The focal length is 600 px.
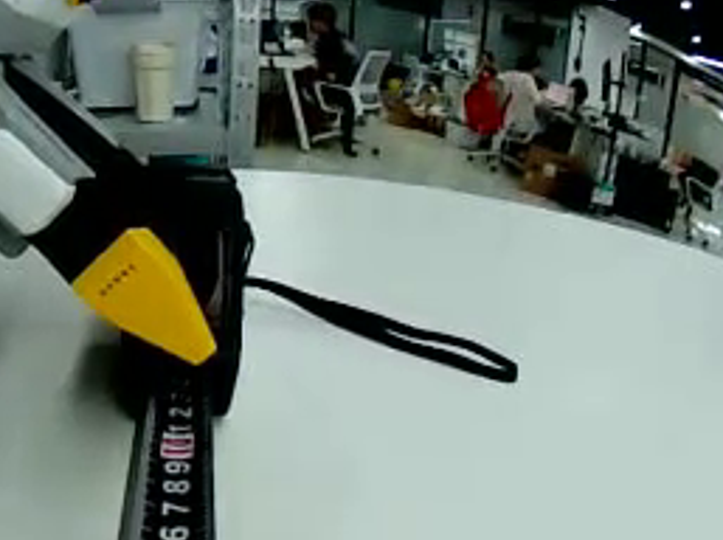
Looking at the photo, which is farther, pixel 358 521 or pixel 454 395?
pixel 454 395

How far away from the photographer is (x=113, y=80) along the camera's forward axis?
1089mm

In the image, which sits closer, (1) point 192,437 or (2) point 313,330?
(1) point 192,437

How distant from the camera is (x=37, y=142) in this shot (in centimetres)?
16.5

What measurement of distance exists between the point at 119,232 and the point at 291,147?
430.2 cm

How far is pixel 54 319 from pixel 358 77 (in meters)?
4.327

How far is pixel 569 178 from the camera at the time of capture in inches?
174.70

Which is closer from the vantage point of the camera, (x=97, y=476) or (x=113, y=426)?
(x=97, y=476)

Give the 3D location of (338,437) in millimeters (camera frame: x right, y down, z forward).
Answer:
(-8, 64, 225)

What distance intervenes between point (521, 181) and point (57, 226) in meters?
4.780

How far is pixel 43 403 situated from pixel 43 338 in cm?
5.4

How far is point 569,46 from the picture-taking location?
5.818m

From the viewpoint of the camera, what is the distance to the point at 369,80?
4.404 m

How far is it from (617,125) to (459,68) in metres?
1.937

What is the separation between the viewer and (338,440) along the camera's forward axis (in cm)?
22.2

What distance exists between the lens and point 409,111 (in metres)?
5.683

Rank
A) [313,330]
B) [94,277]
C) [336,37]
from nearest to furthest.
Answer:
[94,277], [313,330], [336,37]

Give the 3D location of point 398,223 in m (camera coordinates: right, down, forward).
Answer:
(0.032, -0.039, 0.503)

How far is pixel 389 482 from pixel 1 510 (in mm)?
136

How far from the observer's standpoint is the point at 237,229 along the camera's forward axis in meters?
0.214

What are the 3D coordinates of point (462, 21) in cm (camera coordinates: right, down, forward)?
(119.8, -260.5, 581.6)

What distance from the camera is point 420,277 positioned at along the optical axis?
0.398 m

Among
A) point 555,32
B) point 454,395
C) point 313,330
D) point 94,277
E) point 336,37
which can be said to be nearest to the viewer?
point 94,277
